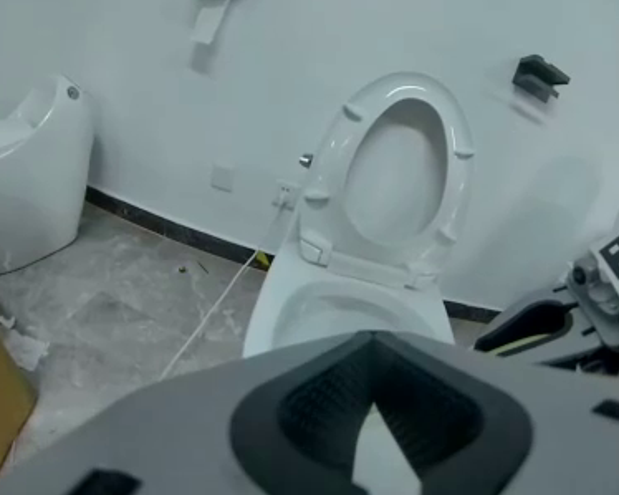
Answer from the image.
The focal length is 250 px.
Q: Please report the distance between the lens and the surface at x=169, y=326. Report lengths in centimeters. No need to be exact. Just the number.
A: 79
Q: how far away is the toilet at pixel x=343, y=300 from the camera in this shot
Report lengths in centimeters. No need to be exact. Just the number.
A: 56
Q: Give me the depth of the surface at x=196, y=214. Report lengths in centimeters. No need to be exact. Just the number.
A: 105
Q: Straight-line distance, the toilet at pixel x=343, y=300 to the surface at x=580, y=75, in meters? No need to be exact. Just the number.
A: 1.19
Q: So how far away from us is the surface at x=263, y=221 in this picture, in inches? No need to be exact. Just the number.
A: 39
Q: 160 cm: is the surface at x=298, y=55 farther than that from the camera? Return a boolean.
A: False
